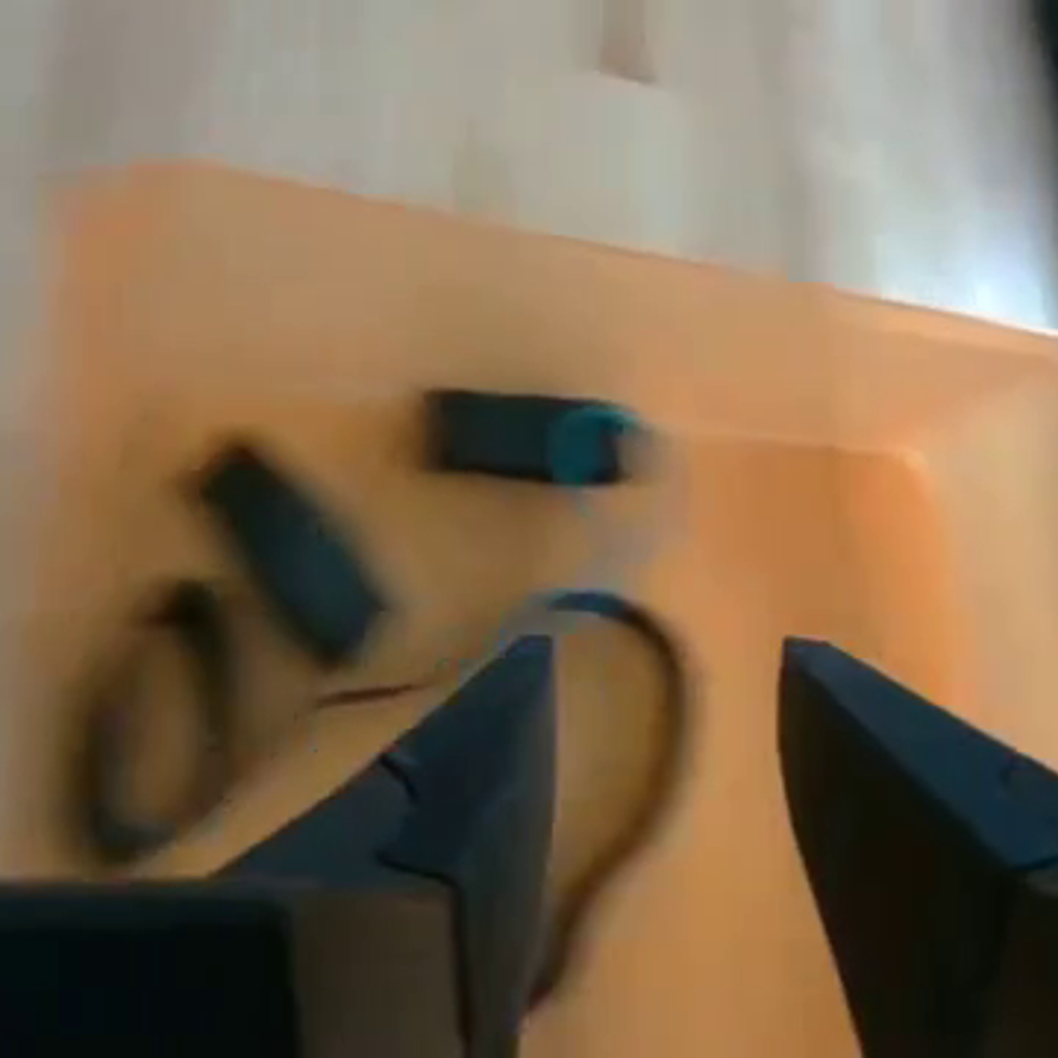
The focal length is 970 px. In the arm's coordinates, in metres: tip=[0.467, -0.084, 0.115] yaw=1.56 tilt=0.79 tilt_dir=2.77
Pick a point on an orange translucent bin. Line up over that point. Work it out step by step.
Orange translucent bin: at (909, 512)
Spot straight below the gripper: (459, 791)
Gap right in the picture ≈ 0.137 m
Gap up in the picture ≈ 0.088 m
Picture right, in the arm's axes = (cos(yaw), sin(yaw)) = (cos(1.56), sin(1.56)) = (0.011, 1.000)
Picture up, in the arm's axes = (-sin(yaw), cos(yaw)) = (-1.000, 0.011)
Move = gap right · picture right + gap up · picture up = 0.137 · (0.011, 1.000) + 0.088 · (-1.000, 0.011) = (-0.086, 0.138) m
Goal = tip + move = (0.467, -0.084) + (-0.086, 0.138) = (0.381, 0.054) m
Distance to move = √((-0.086)² + 0.138²) = 0.163 m
Lined up to begin with (within 0.02 m)? 0.163 ≥ 0.02, so no
